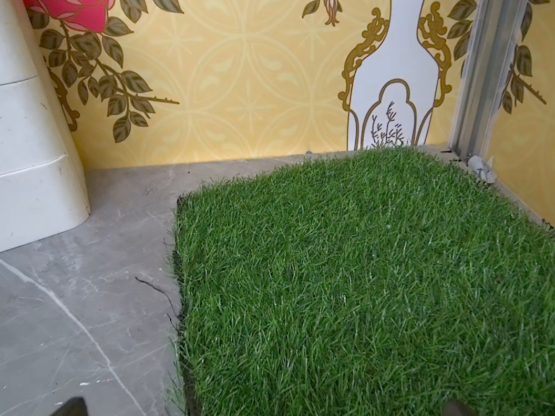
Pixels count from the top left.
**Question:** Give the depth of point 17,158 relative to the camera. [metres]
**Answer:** 0.350 m

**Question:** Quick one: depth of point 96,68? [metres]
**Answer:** 0.468 m

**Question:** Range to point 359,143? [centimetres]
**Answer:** 57.2 cm

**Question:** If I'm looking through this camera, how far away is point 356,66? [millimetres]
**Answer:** 513 mm

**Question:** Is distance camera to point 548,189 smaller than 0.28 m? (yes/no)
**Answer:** No

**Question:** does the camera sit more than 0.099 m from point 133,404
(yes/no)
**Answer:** Yes

